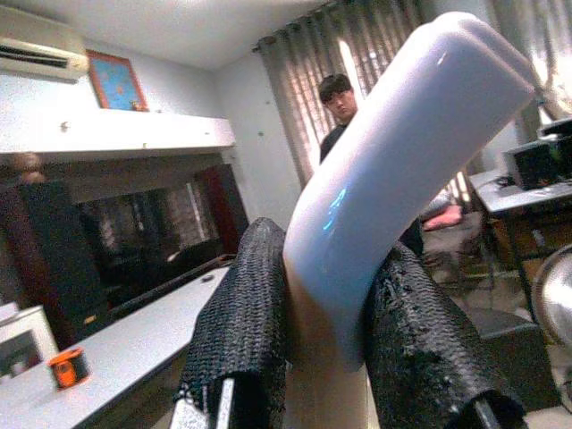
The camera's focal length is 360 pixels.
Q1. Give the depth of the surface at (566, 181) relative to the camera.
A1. 1.294 m or so.

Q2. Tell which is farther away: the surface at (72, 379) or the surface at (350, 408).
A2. It would be the surface at (72, 379).

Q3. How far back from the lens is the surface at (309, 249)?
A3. It's about 0.074 m away.

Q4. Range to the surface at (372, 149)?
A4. Approximately 0.071 m.

